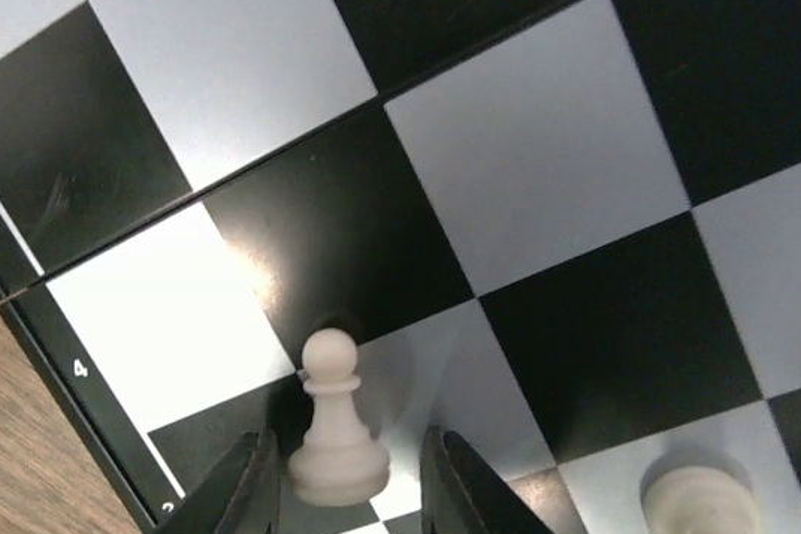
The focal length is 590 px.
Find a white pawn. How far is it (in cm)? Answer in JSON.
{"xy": [339, 465], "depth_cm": 8.5}
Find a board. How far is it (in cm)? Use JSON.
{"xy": [496, 136], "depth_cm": 8.0}
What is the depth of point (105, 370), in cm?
10.1
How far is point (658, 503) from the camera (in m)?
0.089
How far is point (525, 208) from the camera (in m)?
0.082
